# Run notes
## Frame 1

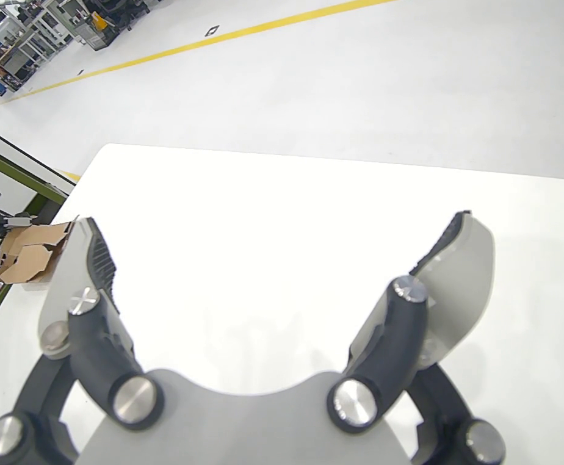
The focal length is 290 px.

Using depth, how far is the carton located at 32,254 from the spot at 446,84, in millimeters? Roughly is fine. 1406
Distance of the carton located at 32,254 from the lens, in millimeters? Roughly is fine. 538
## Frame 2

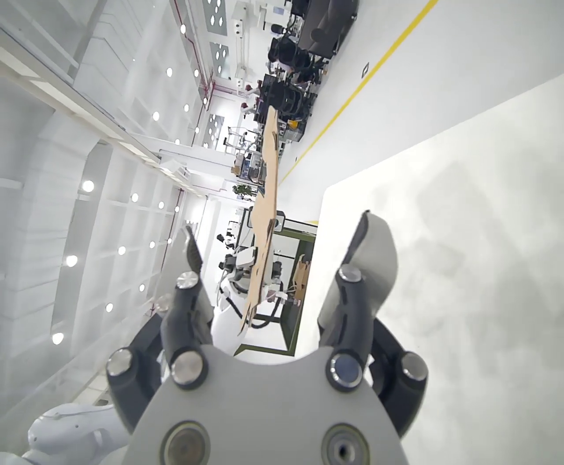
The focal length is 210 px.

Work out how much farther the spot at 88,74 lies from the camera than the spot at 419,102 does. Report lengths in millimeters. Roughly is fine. 2209
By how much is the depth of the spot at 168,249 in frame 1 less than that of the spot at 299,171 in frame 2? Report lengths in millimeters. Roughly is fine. 3401
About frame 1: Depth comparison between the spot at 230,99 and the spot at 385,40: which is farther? spot at 230,99
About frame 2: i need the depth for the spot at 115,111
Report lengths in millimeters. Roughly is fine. 4155
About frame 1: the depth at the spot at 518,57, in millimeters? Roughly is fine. 989
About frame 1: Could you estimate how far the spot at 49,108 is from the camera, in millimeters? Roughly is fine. 3091
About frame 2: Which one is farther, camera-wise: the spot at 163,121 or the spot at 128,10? spot at 163,121
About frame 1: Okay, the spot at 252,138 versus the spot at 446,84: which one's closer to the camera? spot at 446,84
